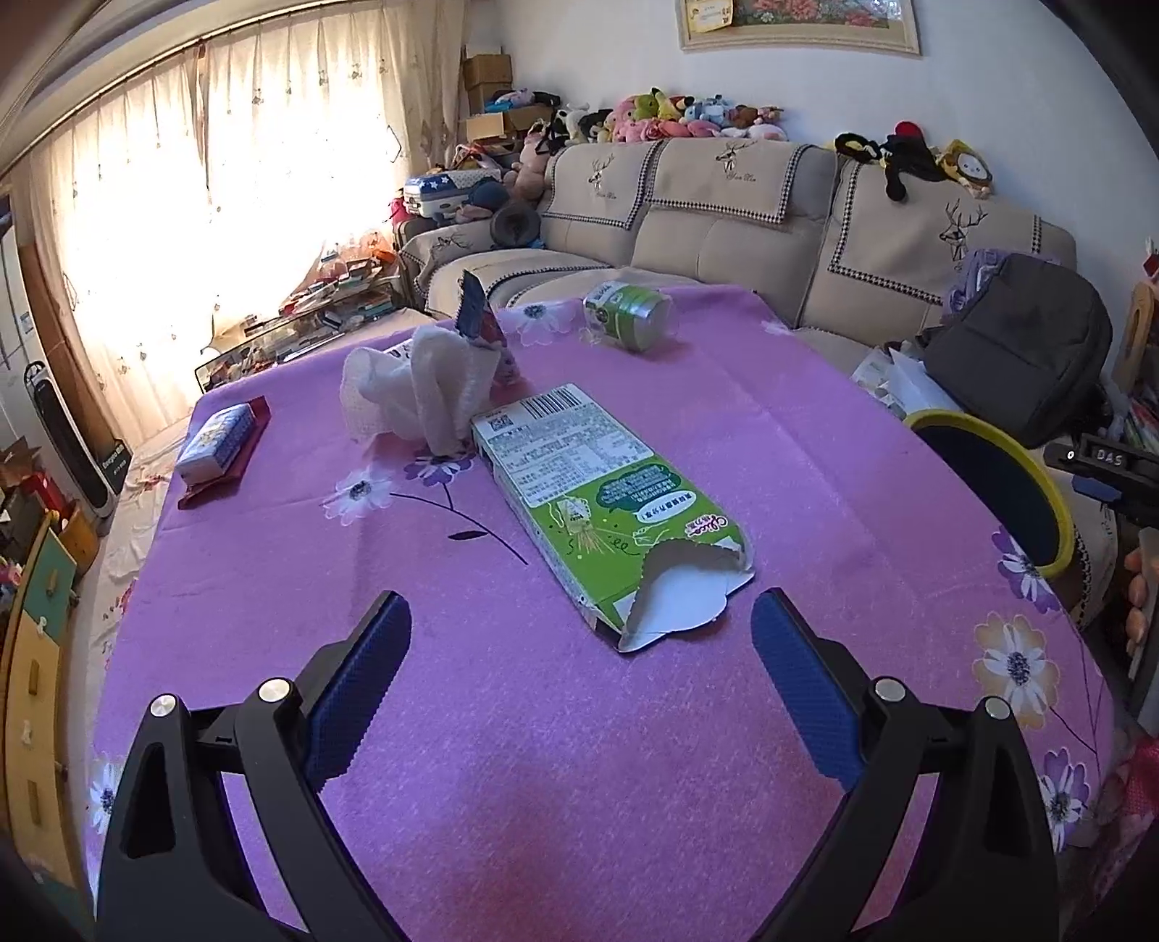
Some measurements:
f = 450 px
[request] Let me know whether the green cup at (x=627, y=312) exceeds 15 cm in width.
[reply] nope
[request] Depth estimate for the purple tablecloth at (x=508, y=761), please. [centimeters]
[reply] around 14.0 cm
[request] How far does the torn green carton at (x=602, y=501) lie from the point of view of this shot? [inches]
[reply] around 8.3 in
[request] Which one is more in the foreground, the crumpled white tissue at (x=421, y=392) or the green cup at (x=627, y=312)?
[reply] the crumpled white tissue
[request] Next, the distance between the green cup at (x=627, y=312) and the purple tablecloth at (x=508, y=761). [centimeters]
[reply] around 32.8 cm
